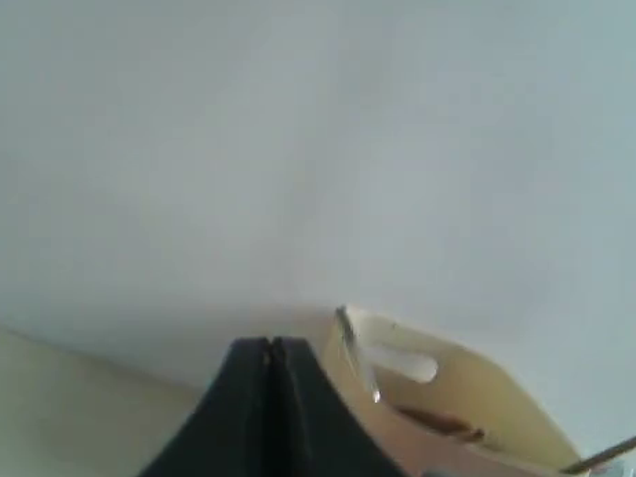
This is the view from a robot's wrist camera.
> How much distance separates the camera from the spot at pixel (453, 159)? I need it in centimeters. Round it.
63 cm, roughly.
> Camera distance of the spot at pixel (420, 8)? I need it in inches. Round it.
The depth is 23 in.
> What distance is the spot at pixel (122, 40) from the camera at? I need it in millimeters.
Approximately 566 mm.
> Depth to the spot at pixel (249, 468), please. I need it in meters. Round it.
The depth is 0.08 m.
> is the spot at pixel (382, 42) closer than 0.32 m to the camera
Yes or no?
no
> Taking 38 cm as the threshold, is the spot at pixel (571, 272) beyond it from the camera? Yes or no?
yes
